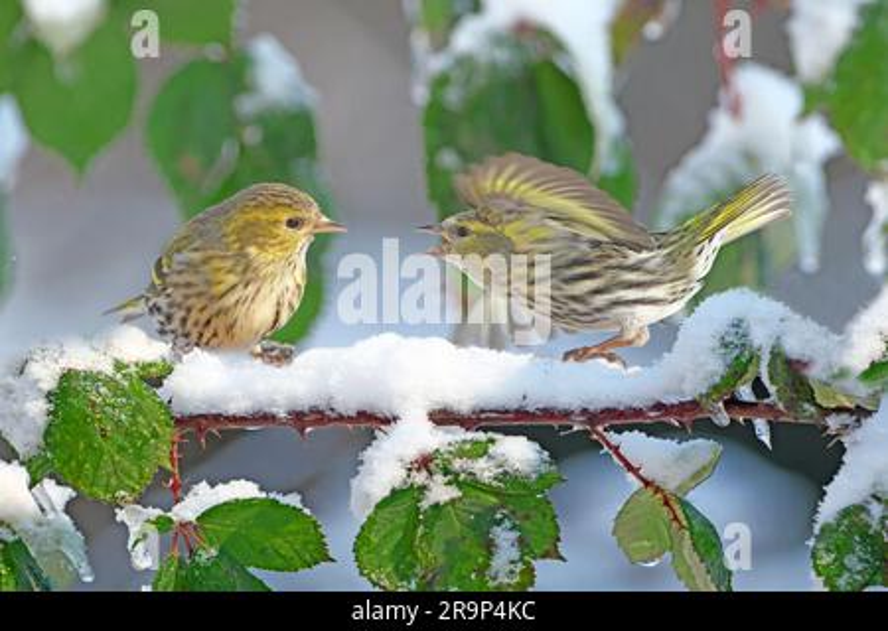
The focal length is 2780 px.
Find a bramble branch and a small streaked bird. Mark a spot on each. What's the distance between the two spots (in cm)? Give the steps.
Bramble branch: pixel (496, 419), depth ≈ 77.1 cm
Small streaked bird: pixel (591, 245), depth ≈ 86.8 cm
Gap across the image ≈ 6.0 cm
Depth gap = 86.8 - 77.1 = 9.7 cm
Total distance = sqrt(gap across the image^2 + depth gap^2) = sqrt(6.0^2 + 9.7^2) = 11.4 cm
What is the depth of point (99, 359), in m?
0.77
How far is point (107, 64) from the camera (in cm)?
110.9
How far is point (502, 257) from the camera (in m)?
0.85
